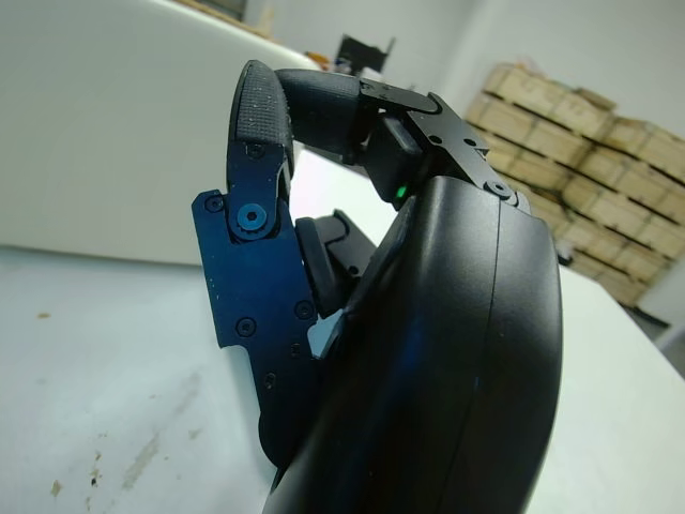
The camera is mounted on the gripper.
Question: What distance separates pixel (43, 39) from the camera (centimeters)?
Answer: The camera is 13.9cm from pixel (43, 39).

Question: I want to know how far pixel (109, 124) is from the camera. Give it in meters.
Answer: Its depth is about 0.169m.

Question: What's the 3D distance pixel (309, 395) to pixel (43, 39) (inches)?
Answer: Around 7.5in, point to point.

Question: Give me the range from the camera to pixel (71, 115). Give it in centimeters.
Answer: The depth is 16.0cm.

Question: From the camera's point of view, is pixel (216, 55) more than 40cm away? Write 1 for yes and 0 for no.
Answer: 0

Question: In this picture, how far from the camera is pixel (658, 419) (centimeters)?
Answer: Its depth is about 30.2cm.

